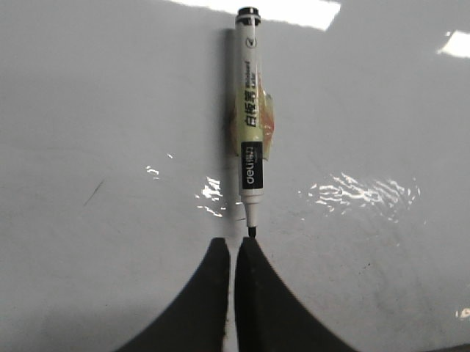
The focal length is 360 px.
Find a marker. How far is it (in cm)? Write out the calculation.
Position in the image: (250, 137)
Opposite edges: (236, 122), (261, 121)
Size in the image = sqrt((261 - 236)^2 + (122 - 121)^2) = 25 px
Actual size ≈ 1.5 cm
Depth = focal length * actual size / size in the image = 360 * 1.5 / 25 = 21.6 cm
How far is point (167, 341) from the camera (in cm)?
6.3
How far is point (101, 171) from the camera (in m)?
0.208
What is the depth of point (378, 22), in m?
0.268
